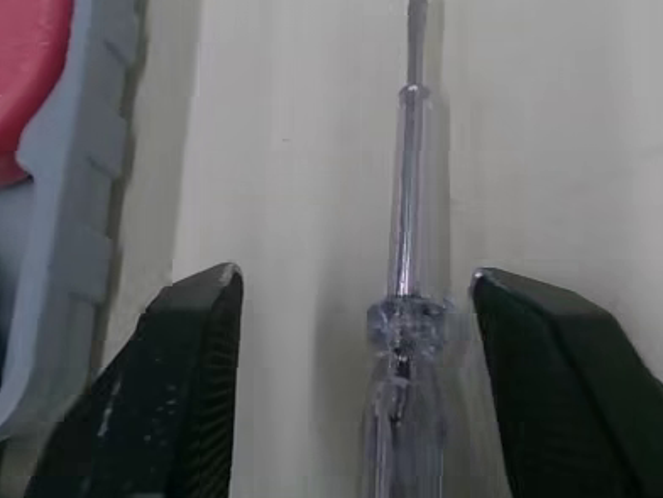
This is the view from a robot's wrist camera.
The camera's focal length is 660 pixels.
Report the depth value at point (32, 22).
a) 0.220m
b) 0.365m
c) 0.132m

c

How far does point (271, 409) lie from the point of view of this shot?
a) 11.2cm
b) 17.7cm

a

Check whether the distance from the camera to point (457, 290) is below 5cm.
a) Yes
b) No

b

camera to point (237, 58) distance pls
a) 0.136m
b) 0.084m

a

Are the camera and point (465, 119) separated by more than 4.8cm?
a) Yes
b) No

a

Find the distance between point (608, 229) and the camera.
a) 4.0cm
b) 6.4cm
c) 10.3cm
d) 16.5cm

c

